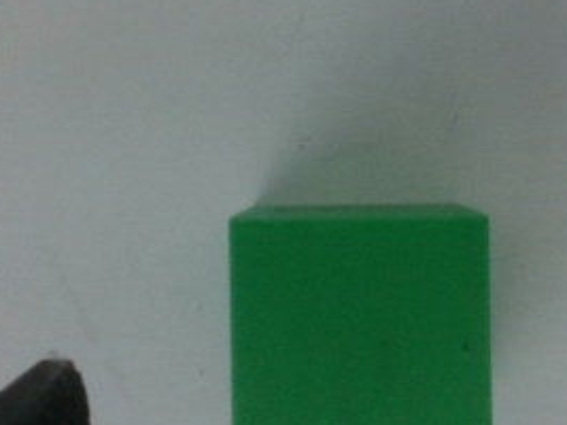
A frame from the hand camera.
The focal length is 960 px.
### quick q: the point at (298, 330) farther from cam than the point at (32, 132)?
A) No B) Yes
A) No

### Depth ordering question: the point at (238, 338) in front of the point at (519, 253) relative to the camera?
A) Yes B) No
A) Yes

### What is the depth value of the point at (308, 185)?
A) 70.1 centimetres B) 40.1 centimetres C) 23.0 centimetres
C) 23.0 centimetres

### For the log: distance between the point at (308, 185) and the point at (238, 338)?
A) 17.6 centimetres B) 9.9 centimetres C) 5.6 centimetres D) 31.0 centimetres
C) 5.6 centimetres

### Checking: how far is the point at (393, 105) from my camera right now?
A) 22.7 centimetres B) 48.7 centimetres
A) 22.7 centimetres

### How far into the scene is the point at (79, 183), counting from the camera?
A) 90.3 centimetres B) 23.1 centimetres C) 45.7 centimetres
B) 23.1 centimetres

